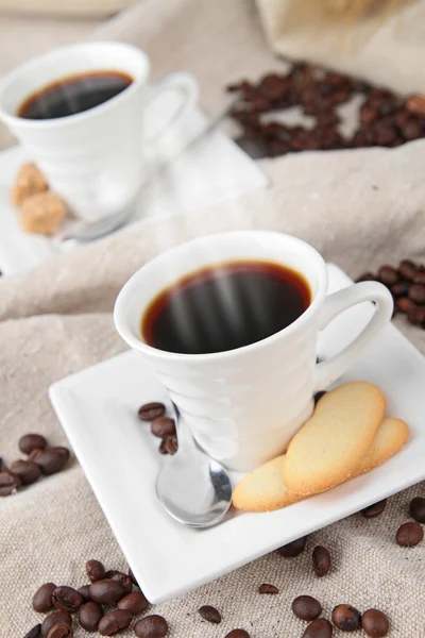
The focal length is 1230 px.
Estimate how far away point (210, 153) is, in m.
0.633
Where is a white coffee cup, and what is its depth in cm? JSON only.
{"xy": [257, 371], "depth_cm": 39.8}
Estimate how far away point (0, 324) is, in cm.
54.8
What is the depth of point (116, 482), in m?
0.437
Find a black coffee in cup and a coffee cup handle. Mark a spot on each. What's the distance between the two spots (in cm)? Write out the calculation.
Black coffee in cup: at (224, 306), depth ~ 42.5 cm
Coffee cup handle: at (366, 334), depth ~ 43.3 cm
Difference in the image plane ~ 5.1 cm
Depth difference = 43.3 - 42.5 = 0.8 cm
Total distance = sqrt(difference in the image plane**2 + depth difference**2) = sqrt(5.1**2 + 0.8**2) = 5.2 cm
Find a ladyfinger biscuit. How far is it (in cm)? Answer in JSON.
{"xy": [271, 472], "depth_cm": 42.3}
